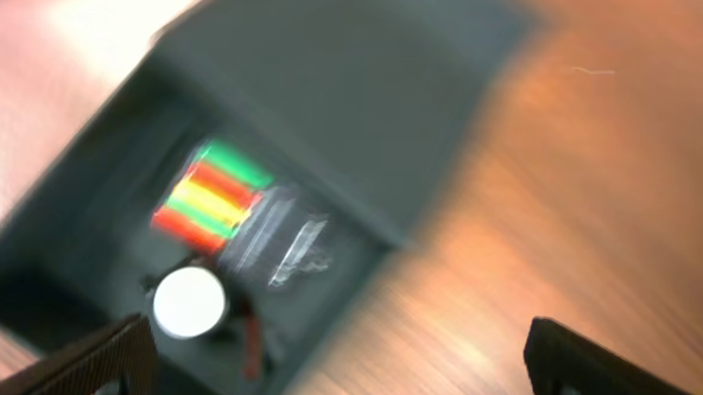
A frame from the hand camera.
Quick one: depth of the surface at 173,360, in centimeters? 29.9
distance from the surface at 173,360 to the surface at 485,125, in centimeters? 32.4
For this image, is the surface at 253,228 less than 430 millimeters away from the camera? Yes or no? Yes.
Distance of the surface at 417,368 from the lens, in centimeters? 33.2
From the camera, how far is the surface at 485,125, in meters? 0.342
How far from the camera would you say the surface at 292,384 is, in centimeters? 30.1
